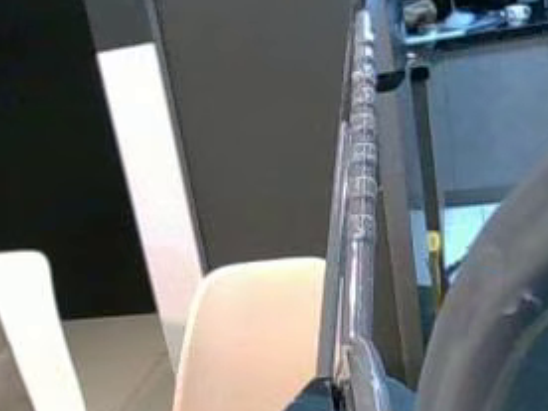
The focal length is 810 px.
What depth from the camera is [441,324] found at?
59 millimetres

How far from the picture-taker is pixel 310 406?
86 millimetres

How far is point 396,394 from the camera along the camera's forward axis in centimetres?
8.3

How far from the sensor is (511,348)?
56 millimetres

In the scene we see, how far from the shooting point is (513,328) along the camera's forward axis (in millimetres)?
55
